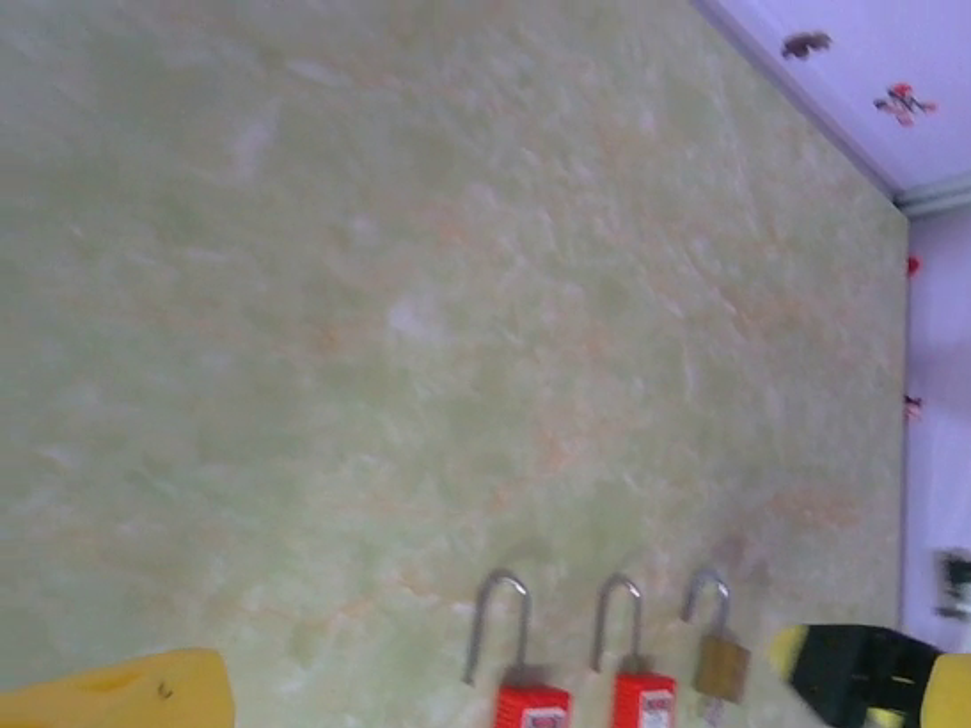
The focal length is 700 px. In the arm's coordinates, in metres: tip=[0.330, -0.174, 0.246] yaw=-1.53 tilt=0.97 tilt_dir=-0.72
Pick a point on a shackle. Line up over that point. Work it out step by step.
Shackle: pixel (499, 576)
Going straight down, the gripper lands at: (139, 555)
Offset right in the picture: about 0.173 m
Offset up in the picture: about -0.015 m
Picture right, in the arm's axes = (cos(yaw), sin(yaw)) = (cos(-1.53), sin(-1.53)) = (0.041, -0.999)
Picture up, in the arm's axes = (-sin(yaw), cos(yaw)) = (0.999, 0.041)
Move = offset right * picture right + offset up * picture up = 0.173 * (0.041, -0.999) + (-0.015) * (0.999, 0.041) = (-0.008, -0.173) m
Goal = tip + move = (0.330, -0.174) + (-0.008, -0.173) = (0.322, -0.347) m
Length of the move = sqrt((-0.008)^2 + (-0.173)^2) = 0.173 m
Lined up to begin with (within 0.02 m)? 0.173 >= 0.02, so no
